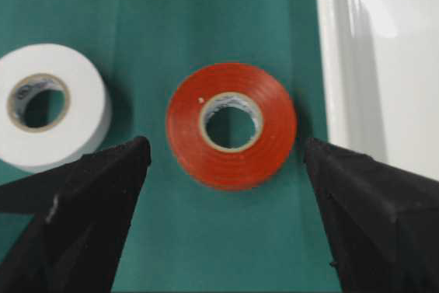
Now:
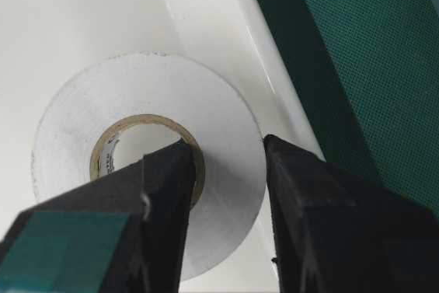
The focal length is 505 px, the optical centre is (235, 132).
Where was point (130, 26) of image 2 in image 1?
out of view
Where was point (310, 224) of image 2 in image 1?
on the gripper
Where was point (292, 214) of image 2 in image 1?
on the gripper
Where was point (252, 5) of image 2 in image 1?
out of view
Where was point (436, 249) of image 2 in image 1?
on the gripper
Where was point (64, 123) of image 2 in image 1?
out of view
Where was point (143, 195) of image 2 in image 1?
on the gripper
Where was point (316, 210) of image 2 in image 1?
on the gripper
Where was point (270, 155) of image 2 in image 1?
on the gripper
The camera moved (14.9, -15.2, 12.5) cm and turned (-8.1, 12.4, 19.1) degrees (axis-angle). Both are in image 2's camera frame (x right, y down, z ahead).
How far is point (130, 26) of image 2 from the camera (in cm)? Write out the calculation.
In image 1: out of view, so can't triangulate
Estimated depth: about 22.6 cm
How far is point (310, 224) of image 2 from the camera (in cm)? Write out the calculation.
In image 1: it moves with the camera, so can't triangulate
Estimated depth: about 8.8 cm
